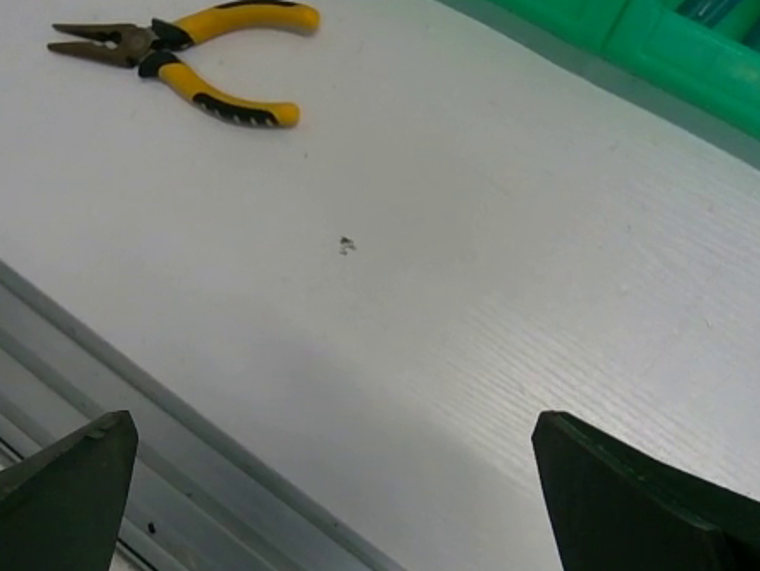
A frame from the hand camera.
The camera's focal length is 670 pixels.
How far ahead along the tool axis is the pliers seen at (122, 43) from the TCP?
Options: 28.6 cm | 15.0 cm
28.6 cm
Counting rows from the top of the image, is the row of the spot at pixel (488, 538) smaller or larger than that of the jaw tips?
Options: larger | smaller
larger
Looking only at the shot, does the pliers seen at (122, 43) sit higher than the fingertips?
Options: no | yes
yes
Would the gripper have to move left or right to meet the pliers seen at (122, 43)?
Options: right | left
left
